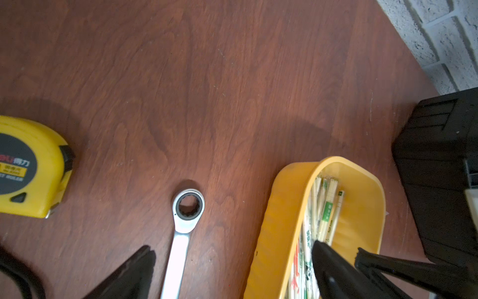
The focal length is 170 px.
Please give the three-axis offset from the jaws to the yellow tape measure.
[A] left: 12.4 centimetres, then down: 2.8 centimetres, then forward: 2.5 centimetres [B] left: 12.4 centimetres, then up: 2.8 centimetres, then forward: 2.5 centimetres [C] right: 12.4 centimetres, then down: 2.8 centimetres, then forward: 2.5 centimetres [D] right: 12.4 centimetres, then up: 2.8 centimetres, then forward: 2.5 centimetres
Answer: B
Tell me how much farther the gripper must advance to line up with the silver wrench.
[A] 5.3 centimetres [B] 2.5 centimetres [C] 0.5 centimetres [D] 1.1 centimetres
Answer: A
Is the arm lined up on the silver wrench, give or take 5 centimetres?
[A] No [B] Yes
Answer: A
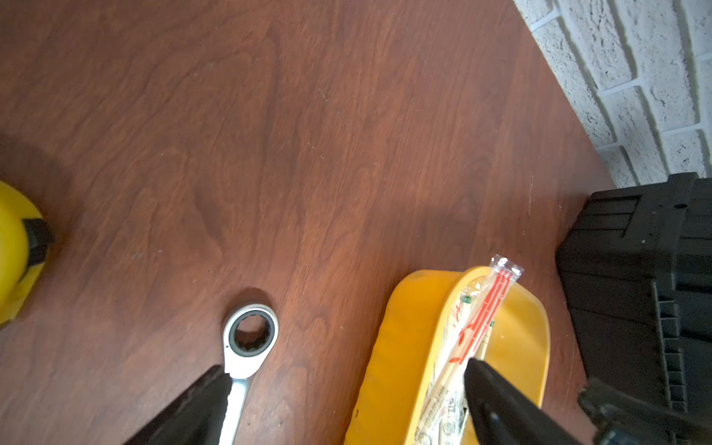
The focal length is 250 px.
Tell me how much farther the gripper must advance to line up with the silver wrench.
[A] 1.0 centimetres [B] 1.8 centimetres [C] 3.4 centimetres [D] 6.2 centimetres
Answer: C
